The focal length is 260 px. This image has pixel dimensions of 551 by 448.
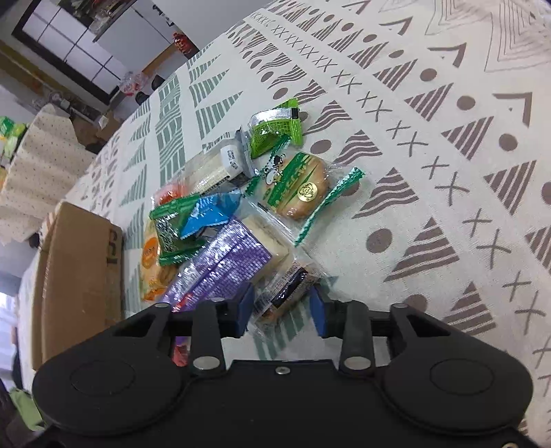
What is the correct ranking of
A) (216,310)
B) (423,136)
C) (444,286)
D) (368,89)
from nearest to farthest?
(216,310) → (444,286) → (423,136) → (368,89)

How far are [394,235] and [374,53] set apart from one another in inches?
7.51

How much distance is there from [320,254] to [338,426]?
130 mm

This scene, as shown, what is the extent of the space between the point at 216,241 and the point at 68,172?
0.911 m

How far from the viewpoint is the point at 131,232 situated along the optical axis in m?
0.294

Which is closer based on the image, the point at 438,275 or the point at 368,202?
the point at 438,275

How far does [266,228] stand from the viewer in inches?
7.01

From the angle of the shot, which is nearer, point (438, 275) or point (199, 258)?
point (438, 275)

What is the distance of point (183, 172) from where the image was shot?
10.73 inches

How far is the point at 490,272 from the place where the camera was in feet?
0.347

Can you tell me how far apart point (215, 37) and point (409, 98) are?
1448 mm

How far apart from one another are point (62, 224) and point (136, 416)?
28.6 centimetres

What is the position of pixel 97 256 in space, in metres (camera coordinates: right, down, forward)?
(-0.214, 0.034, 0.239)

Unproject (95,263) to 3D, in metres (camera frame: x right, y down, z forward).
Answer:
(-0.212, 0.042, 0.233)

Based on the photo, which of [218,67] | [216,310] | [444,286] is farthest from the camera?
[218,67]

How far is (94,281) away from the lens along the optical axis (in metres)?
0.222

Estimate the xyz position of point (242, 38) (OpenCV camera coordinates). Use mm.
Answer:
(-68, -321, 348)

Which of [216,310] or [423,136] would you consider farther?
[423,136]

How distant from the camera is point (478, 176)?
126mm

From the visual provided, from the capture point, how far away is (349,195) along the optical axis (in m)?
0.171

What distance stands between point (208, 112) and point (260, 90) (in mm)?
82

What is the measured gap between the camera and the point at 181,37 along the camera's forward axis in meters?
1.305

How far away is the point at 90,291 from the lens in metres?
0.212
